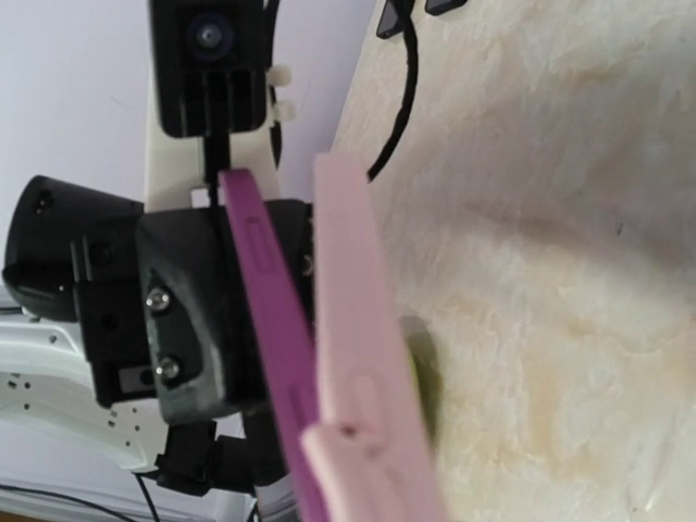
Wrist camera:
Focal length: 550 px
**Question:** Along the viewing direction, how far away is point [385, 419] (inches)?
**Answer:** about 2.4 inches

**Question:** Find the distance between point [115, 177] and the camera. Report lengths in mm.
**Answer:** about 718 millimeters

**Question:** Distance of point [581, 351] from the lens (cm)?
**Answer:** about 22.8 centimeters

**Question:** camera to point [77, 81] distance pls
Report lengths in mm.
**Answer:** about 681 millimeters

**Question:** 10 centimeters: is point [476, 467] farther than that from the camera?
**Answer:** yes

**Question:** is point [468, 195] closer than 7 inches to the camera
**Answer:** no

